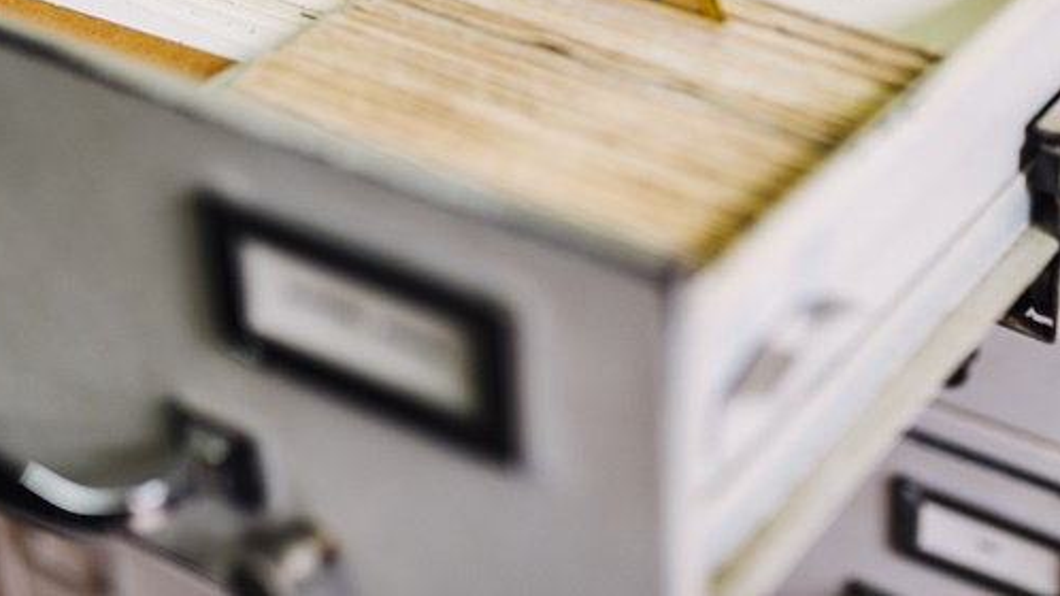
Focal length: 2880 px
Let me know whether the label frame on drawer at x=379, y=299 is farther from the camera than 1 m. Write 1 for yes and 0 for no.
Answer: 0
closer one? the spot at x=635, y=407 / the spot at x=71, y=362
Answer: The spot at x=635, y=407.
Is the spot at x=3, y=173 nearer than 0.53 m to the camera or not? Write 1 for yes and 0 for no.
Answer: 0
